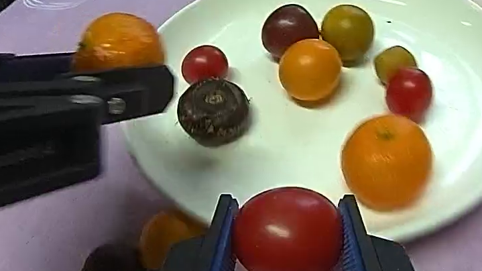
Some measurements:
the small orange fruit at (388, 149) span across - 1.7 inches
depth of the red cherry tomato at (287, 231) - 4.0 inches
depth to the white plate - 9.0 inches
